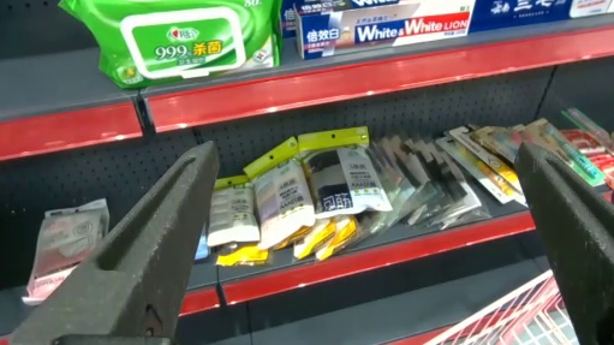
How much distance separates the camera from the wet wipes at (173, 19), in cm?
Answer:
Depth: 40.2 cm.
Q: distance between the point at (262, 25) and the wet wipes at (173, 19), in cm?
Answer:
Estimated: 8.8 cm.
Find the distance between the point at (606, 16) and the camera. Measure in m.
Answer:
Roughly 0.525 m from the viewpoint.
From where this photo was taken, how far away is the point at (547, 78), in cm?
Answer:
It's 91.5 cm away.
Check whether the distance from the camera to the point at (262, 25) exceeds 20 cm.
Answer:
yes
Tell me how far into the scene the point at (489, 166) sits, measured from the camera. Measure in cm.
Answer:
The point at (489, 166) sits about 84.0 cm away.
